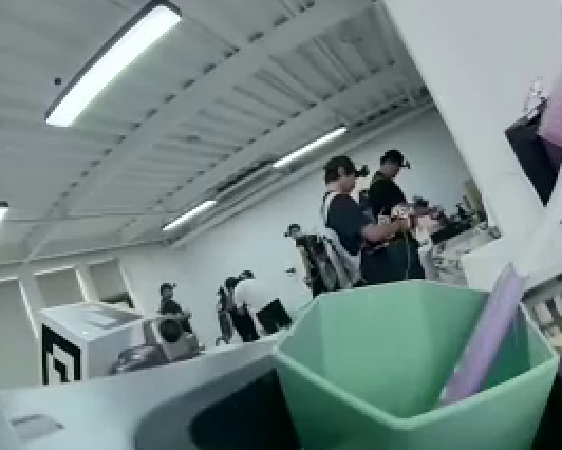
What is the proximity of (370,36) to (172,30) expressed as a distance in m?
1.822

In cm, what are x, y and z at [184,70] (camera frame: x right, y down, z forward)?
(-83.3, -118.8, 256.1)

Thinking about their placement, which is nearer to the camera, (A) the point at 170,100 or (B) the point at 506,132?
(B) the point at 506,132

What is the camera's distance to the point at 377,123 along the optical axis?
444.4cm

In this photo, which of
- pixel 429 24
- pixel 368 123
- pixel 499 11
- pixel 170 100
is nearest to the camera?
pixel 429 24

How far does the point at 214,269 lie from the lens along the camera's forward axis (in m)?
5.475

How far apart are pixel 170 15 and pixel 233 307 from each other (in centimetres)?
408.6

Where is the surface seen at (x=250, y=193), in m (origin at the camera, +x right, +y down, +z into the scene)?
(-0.465, -0.469, 5.065)

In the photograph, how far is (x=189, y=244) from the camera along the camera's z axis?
5.677 m

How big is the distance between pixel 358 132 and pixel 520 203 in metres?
3.499

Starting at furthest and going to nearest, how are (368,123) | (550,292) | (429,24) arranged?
(368,123), (429,24), (550,292)

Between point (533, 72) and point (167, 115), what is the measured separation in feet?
10.182

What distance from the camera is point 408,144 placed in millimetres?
4287

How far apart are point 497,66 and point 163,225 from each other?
508.6cm

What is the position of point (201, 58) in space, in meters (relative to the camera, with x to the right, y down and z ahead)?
(-0.688, -1.258, 2.464)

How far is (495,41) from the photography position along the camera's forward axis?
1865 mm

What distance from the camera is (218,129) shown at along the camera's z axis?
3758 mm

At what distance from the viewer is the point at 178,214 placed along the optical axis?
5.332m

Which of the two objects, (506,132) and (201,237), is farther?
(201,237)

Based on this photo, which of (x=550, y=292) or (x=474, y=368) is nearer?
(x=474, y=368)

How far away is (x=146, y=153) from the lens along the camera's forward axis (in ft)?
12.020

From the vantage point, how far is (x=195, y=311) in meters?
5.647

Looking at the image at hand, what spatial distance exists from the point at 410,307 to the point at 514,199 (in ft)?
5.488
